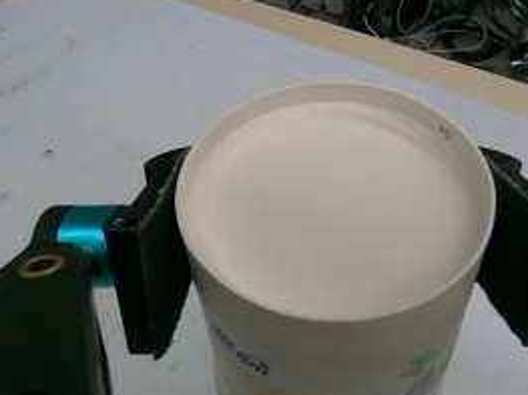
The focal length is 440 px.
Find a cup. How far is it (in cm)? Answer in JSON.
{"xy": [336, 197], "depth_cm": 8.5}
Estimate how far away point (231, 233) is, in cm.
8.1
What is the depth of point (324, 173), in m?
0.089
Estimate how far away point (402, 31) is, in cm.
162.5
